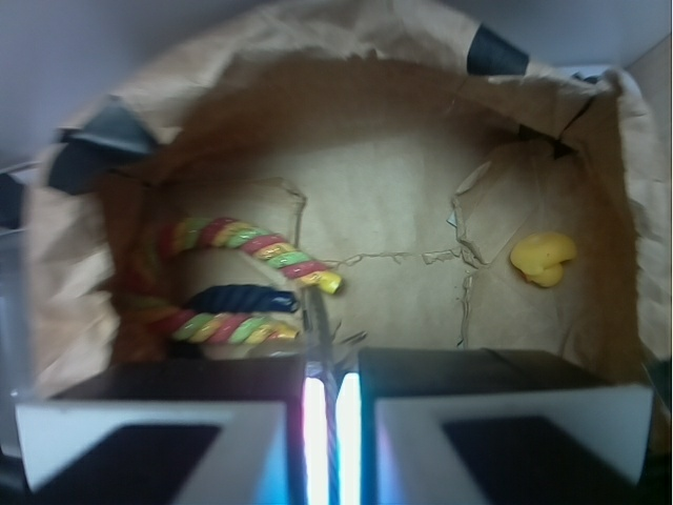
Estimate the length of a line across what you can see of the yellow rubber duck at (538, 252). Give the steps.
True size ≈ 2.8 cm
Edges: (519, 240), (563, 268)
Apparent size = √((563 − 519)² + (268 − 240)²) = 52 px
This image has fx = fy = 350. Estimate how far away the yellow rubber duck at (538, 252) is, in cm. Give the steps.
Depth = focal length × true size ÷ apparent size = 350 × 2.8 ÷ 52 = 18.8 cm
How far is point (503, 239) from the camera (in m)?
0.209
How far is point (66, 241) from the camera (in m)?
0.118
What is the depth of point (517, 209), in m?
0.207
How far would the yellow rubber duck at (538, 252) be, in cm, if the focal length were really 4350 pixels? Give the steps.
Depth = focal length × true size ÷ apparent size = 4350 × 2.8 ÷ 52 = 234.2 cm
